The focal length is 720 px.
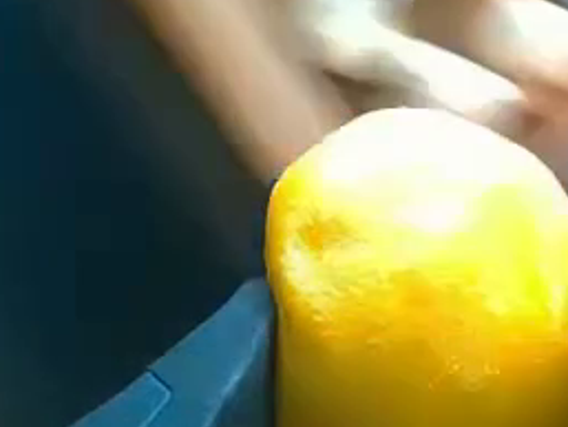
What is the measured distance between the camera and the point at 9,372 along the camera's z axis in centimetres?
22.2

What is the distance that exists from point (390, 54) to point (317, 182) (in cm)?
19.8

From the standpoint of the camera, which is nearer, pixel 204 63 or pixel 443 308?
pixel 443 308

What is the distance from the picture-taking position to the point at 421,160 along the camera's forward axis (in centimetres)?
9.6

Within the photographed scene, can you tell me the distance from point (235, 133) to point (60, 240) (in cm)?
7.1

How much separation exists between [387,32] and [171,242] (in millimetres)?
121

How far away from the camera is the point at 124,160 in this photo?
10.07 inches

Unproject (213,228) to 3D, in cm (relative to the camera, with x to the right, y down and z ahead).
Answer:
(-2.4, 0.5, 25.4)

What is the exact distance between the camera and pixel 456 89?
0.842 feet

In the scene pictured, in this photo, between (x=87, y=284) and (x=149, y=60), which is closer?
(x=87, y=284)

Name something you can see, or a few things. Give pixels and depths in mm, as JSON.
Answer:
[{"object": "lemon", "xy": [423, 332], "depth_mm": 85}, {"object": "orange basket", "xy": [312, 34], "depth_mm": 278}]

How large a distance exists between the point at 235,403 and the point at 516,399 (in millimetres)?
35

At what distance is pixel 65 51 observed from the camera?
266 millimetres

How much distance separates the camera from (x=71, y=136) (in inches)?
10.01

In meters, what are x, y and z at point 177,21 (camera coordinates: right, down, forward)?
(-0.038, -0.070, 0.264)

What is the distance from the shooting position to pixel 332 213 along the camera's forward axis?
3.75 inches

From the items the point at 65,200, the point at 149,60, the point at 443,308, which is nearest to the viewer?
the point at 443,308

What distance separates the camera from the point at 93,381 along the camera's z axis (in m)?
0.23
